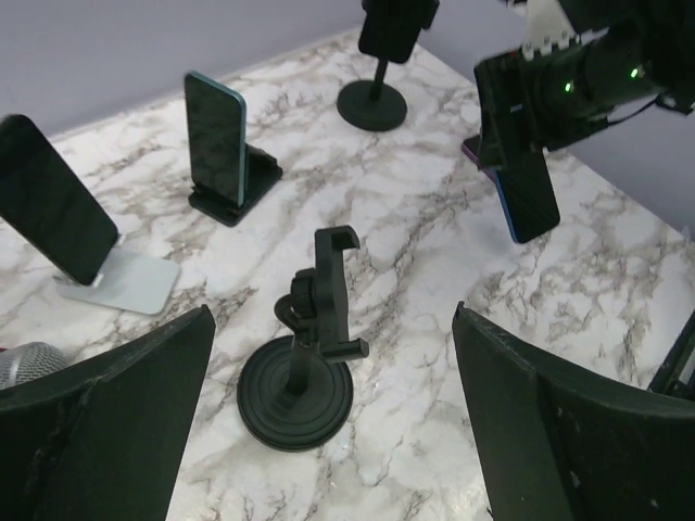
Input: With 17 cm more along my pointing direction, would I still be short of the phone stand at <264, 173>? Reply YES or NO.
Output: YES
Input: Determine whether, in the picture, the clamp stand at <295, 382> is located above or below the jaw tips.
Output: below
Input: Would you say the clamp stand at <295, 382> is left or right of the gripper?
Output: left
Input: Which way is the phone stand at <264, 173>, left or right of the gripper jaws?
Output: left
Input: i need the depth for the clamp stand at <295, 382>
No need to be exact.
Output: 38 cm
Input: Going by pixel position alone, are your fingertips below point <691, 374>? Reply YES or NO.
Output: NO
